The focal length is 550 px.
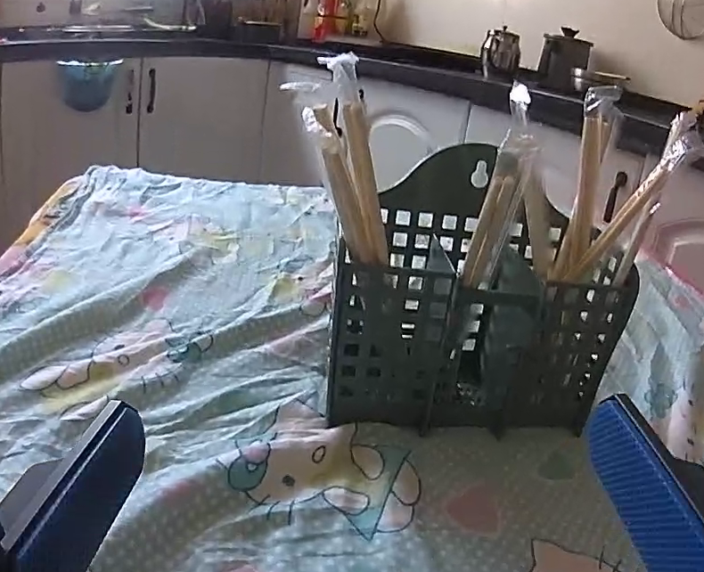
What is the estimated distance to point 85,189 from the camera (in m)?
0.621

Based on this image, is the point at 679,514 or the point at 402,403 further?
the point at 402,403

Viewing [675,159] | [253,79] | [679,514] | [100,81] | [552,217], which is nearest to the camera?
[679,514]

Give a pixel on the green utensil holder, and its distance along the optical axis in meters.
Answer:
[481,344], 0.324 meters

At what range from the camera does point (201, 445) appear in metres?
0.290

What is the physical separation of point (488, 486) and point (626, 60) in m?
1.369

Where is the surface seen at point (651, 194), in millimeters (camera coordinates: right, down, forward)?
(166, -49, 270)

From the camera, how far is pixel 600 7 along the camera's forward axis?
1272 mm

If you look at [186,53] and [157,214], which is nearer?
[157,214]

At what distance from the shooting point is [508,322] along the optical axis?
301 mm

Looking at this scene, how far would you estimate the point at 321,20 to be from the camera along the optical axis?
1.841 m

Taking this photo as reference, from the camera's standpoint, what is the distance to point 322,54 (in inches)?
54.60

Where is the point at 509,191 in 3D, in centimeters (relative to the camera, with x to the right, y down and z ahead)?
(6.8, -4.1, 23.0)

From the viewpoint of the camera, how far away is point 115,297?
1.331 feet

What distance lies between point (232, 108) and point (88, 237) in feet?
3.980

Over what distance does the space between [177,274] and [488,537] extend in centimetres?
33.7

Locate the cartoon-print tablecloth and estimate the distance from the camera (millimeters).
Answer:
(200, 317), 415 millimeters

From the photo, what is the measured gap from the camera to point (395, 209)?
343mm

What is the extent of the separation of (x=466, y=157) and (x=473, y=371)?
13.3 cm
